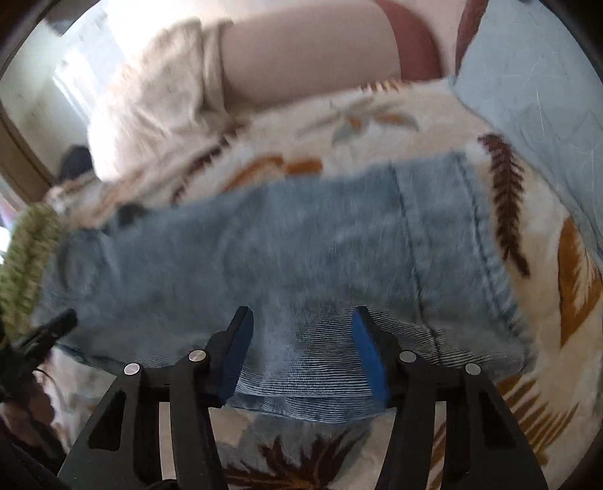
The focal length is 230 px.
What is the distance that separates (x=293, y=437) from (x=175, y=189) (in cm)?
32.0

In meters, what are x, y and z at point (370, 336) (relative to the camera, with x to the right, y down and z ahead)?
(0.029, 0.034, 0.086)

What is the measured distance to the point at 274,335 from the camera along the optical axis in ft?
0.438

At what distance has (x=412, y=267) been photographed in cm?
13.0

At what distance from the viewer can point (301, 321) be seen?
0.135 m

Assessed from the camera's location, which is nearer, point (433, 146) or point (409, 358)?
point (409, 358)

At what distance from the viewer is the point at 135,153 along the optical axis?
0.344m

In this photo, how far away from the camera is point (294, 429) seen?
0.115 meters

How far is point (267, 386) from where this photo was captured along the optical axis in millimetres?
112

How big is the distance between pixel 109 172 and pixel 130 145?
10.8cm

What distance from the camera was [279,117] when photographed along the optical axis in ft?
1.068

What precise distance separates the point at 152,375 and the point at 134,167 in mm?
470

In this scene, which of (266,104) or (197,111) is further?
(266,104)

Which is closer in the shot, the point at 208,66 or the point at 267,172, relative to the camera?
the point at 267,172

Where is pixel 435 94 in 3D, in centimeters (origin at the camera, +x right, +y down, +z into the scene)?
(23.4, -27.0, 27.8)

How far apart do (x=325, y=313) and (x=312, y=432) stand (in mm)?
80

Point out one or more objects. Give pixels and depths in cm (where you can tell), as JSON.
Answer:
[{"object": "pants", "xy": [302, 249]}, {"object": "pink pillow", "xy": [302, 60], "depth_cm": 31.4}, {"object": "blanket", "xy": [381, 124], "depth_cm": 25.2}, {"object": "green knitted sleeve", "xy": [26, 260]}, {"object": "pale blue quilted cover", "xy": [528, 91]}]

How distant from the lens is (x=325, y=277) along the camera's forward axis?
0.486 ft
